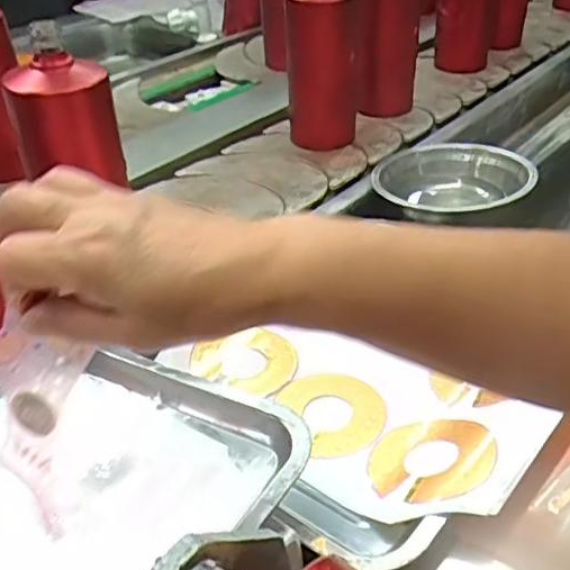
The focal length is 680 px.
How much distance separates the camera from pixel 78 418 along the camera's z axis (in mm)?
447

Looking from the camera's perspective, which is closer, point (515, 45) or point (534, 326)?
point (534, 326)

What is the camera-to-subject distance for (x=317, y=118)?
853mm

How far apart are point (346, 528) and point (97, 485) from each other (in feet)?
0.496

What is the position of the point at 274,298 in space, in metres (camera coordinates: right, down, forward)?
(-0.004, 0.006, 0.288)

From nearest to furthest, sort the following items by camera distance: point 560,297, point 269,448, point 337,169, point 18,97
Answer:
1. point 560,297
2. point 269,448
3. point 18,97
4. point 337,169

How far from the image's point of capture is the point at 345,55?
2.708 feet

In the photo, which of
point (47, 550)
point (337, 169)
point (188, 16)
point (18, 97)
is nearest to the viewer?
point (47, 550)

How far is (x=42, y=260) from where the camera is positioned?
28.6cm

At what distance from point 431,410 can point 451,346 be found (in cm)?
18.9

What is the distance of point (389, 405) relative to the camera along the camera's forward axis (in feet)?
1.615

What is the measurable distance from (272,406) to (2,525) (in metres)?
0.162

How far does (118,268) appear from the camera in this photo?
0.284 m

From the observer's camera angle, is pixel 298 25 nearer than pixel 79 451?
No

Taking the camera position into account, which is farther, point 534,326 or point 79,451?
point 79,451

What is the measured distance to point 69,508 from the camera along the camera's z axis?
38.2 centimetres

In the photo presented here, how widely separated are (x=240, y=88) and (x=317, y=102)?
0.956ft

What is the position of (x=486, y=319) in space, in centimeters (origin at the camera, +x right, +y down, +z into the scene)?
(8.6, 1.5, 28.6)

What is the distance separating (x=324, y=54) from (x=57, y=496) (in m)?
0.601

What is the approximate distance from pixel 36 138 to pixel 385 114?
1.805ft

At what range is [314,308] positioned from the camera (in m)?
0.290

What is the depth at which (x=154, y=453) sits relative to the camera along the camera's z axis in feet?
1.369

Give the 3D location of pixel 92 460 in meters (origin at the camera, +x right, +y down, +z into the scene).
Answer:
(-0.116, 0.107, 0.415)
